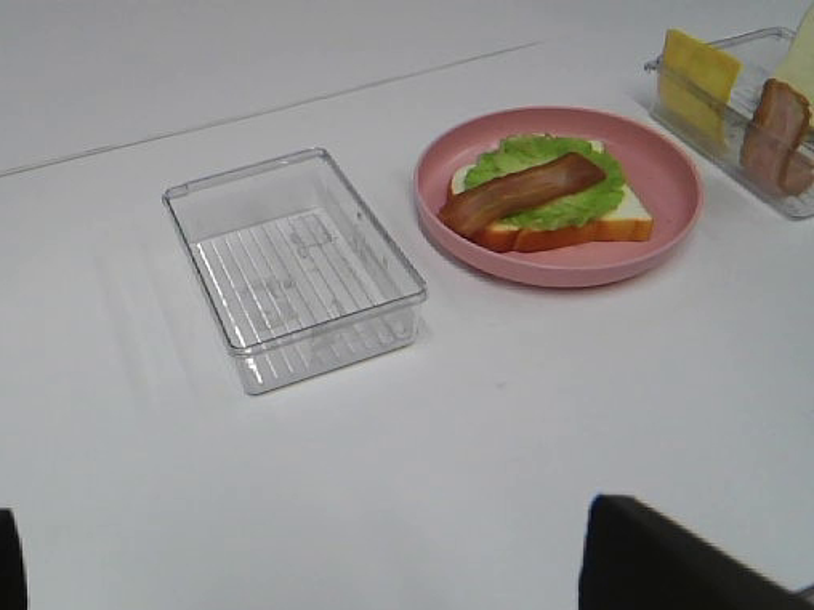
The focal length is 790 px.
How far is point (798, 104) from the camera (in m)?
0.55
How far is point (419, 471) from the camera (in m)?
0.47
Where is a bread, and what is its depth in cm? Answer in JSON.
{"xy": [630, 223], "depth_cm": 57.7}
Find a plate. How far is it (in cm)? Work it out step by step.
Pixel: (662, 175)
Endpoints: (417, 197), (702, 197)
Apparent size = 702 - 417 = 285 px
Real size ≈ 20.5 cm
Distance = focal length * real size / apparent size = 790 * 20.5 / 285 = 56.8 cm
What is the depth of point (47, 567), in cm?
43.7
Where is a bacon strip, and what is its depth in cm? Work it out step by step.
Pixel: (523, 191)
Endpoints: (444, 223), (592, 162)
Apparent size = sqrt((592 - 444)^2 + (223 - 162)^2) = 160 px
Real size ≈ 12.5 cm
Distance = focal length * real size / apparent size = 790 * 12.5 / 160 = 61.7 cm
